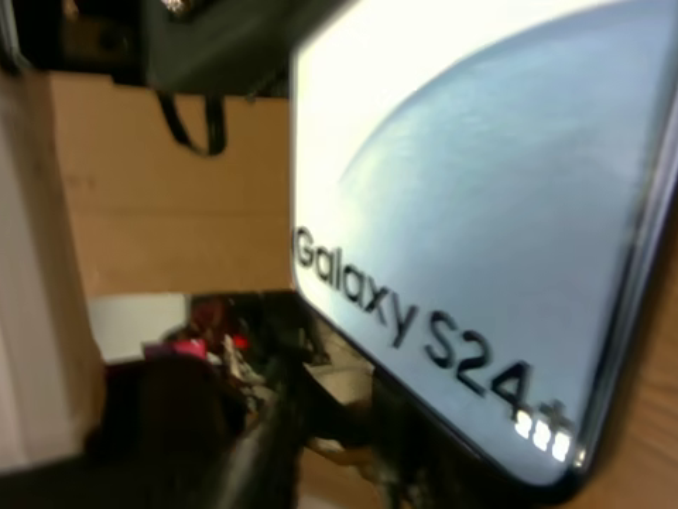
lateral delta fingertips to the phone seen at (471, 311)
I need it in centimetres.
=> right 1.4
